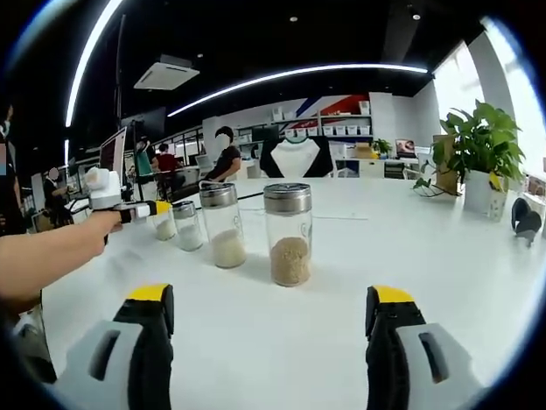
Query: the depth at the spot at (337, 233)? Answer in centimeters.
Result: 35.4 cm
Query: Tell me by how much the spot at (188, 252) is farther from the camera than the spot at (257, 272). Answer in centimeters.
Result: 6.6 cm
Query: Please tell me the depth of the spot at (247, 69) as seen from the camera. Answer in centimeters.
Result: 319.9 cm
